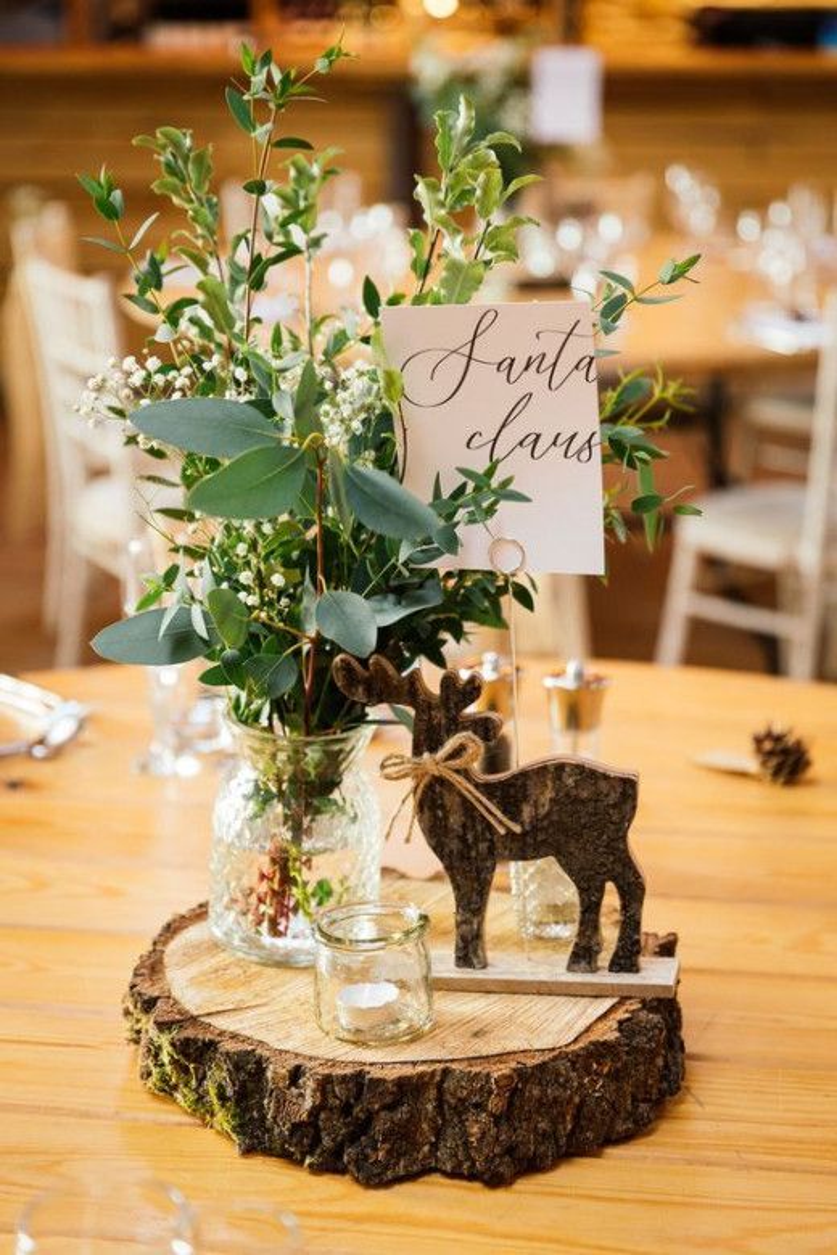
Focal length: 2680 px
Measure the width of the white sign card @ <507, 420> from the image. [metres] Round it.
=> About 0.1 metres.
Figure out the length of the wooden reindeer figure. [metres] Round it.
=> About 0.2 metres.
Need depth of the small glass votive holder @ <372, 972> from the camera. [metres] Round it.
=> About 1.2 metres.
